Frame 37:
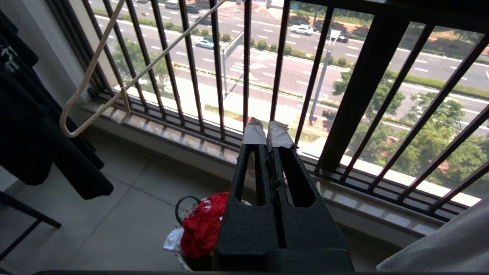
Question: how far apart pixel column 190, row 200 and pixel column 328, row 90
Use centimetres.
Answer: 95.8

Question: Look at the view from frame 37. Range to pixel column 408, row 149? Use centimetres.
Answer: 94.4

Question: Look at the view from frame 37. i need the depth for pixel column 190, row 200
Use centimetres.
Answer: 143.6

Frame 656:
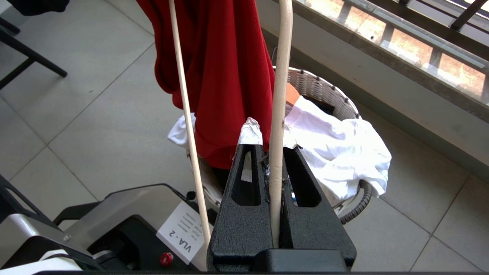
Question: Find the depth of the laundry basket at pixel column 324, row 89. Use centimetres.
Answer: 54.5

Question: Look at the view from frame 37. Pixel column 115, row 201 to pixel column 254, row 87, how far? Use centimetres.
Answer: 105.5

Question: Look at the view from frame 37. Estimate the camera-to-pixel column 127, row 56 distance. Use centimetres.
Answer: 123.6

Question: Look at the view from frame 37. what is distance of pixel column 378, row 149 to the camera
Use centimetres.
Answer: 100.9

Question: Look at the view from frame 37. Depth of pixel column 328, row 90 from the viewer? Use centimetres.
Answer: 91.5

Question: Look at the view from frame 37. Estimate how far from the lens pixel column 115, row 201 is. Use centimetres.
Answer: 145.4

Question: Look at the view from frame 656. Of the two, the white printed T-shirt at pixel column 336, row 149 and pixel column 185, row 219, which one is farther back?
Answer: pixel column 185, row 219

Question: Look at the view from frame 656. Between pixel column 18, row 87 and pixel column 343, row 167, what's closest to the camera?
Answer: pixel column 343, row 167

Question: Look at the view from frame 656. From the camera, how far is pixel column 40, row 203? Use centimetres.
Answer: 87.0

